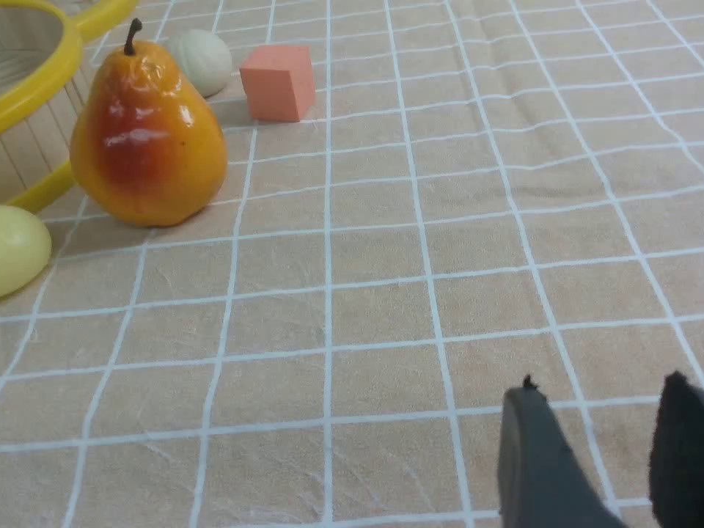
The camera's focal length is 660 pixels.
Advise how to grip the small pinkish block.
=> close the jaws on two opposite flat sides
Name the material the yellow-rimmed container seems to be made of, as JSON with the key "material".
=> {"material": "plastic"}
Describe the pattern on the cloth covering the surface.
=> a grid of pale blue lines
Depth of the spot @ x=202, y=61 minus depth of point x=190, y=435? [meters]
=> Depth-wise, the spot @ x=202, y=61 exceeds point x=190, y=435 by 0.187 m.
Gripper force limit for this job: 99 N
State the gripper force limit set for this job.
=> 99 N
